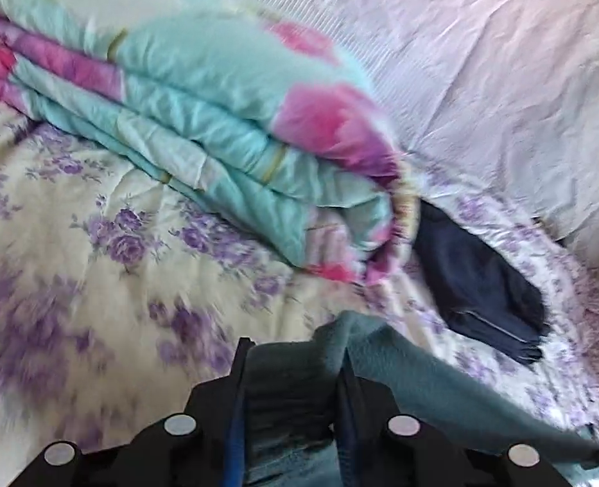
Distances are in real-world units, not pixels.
distance from the spot at (590,195) to the spot at (263,279) is roughly 82.1 cm
From the viewpoint of this photo, the spot at (20,152) is 19.2 cm away.
Looking through the camera, the spot at (205,117) is about 25.5 cm away.
The image puts the spot at (221,85) at a depth of 24.7 cm.
The image puts the spot at (590,195) at a depth of 70.7 cm.
The image puts the spot at (482,233) at a depth of 66.8 cm.
The segment joining the spot at (481,174) and the spot at (221,85) has a length of 62.2 cm.
